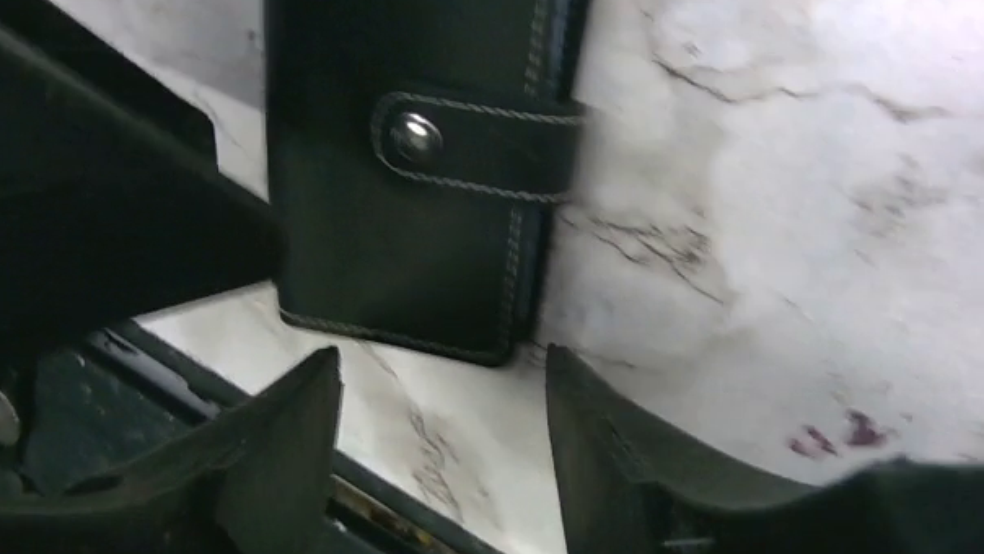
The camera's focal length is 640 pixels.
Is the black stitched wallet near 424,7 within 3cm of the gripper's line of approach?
no
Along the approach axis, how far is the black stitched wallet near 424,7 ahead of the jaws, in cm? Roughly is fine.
roughly 4cm
